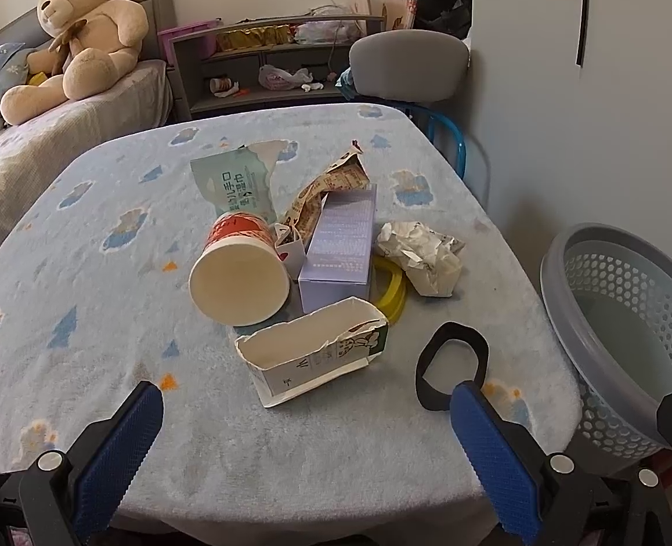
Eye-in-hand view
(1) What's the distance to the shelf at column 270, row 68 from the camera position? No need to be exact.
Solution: 128 centimeters.
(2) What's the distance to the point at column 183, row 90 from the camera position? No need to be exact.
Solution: 115 centimeters.
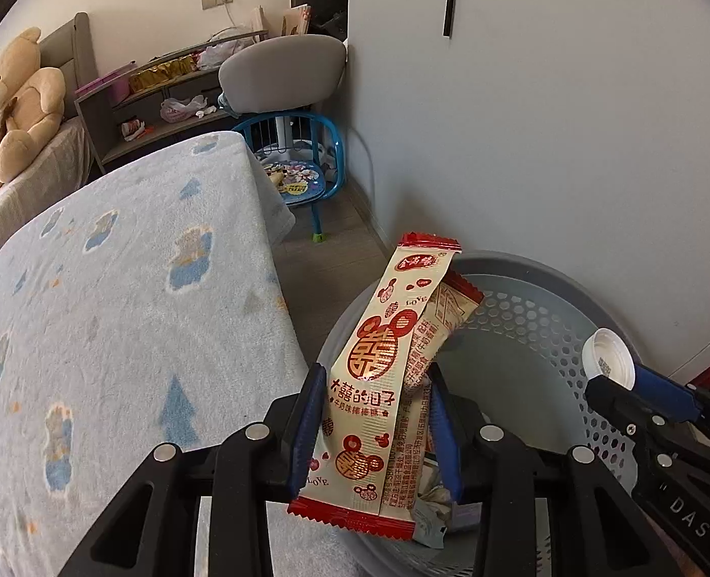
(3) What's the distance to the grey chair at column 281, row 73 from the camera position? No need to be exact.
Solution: 67 centimeters.
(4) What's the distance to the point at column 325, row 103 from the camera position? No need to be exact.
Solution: 107 centimeters.
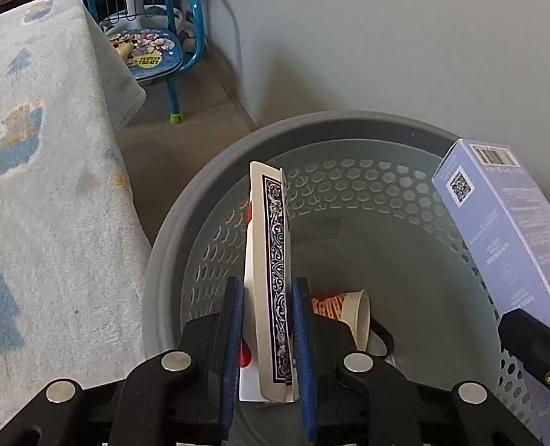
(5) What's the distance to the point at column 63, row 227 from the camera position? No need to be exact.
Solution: 21 centimeters.
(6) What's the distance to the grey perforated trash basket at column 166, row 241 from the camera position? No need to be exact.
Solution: 17 centimeters.
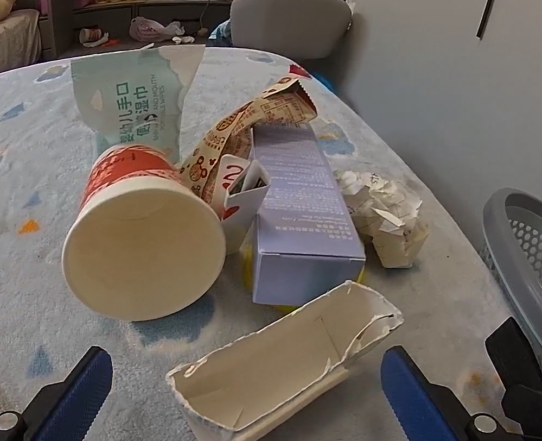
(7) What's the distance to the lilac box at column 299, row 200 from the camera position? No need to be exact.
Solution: 16 centimeters.
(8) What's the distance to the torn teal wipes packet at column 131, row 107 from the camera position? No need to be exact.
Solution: 16 centimeters.
